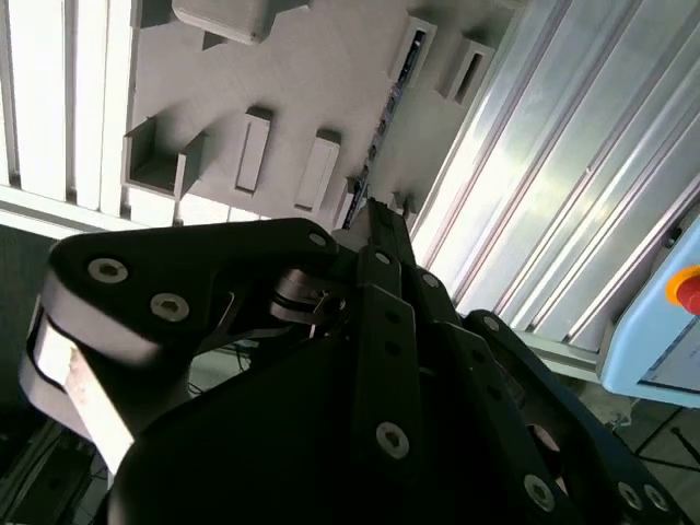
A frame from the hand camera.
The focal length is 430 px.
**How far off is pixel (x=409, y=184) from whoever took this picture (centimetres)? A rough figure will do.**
31

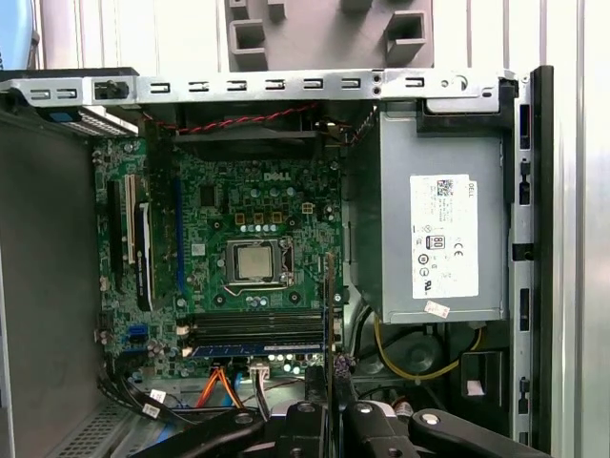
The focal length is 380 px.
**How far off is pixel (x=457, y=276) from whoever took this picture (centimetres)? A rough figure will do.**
24

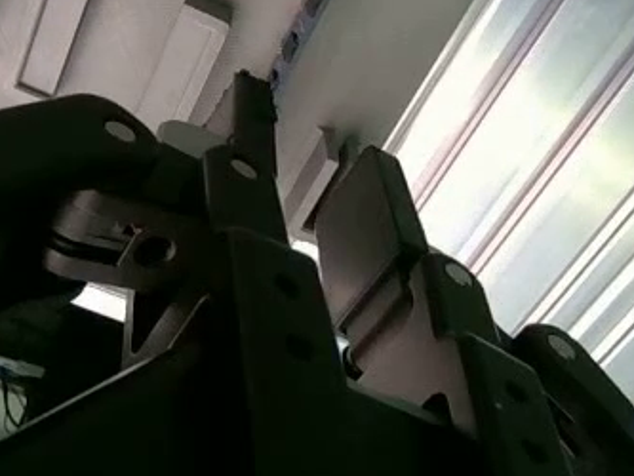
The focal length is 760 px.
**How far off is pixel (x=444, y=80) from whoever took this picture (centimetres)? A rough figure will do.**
28

